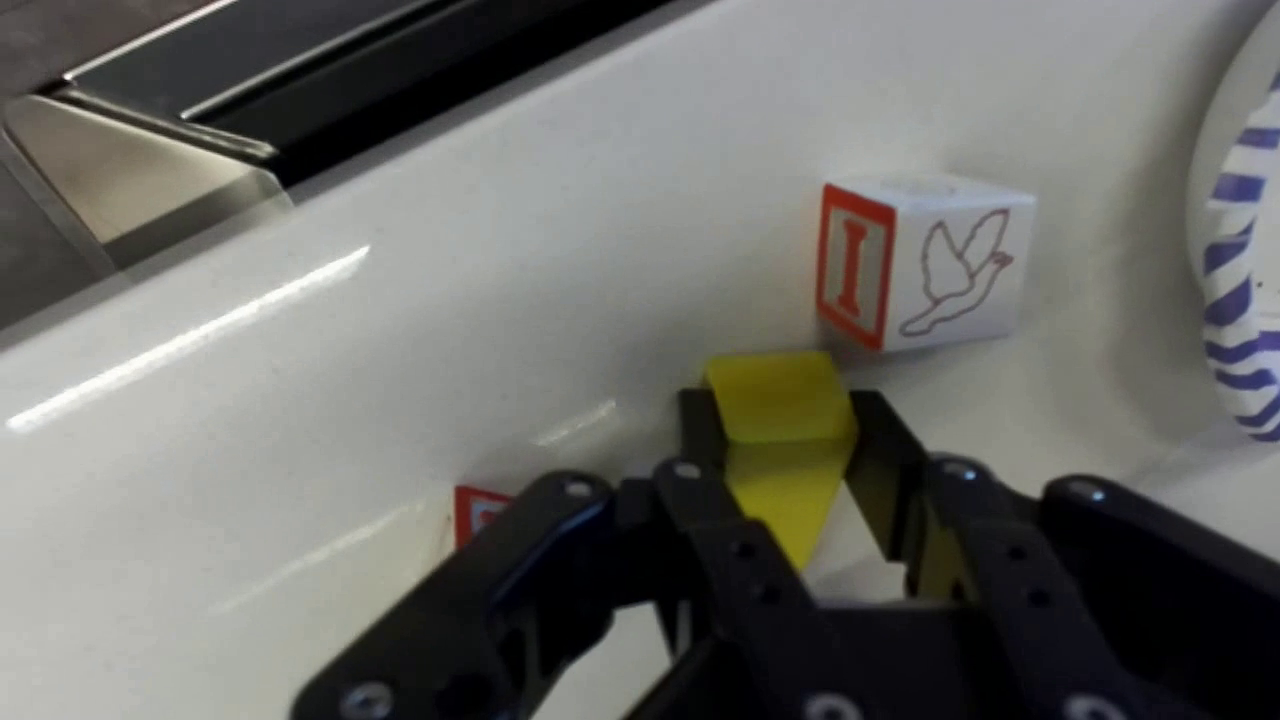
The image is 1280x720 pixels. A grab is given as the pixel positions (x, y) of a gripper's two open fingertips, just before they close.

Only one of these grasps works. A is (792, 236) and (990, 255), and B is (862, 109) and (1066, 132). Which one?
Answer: A

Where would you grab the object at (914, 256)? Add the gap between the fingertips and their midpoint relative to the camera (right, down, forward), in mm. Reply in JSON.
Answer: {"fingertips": [[855, 353], [892, 137]], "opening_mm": 48, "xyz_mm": [50, -24, 161]}

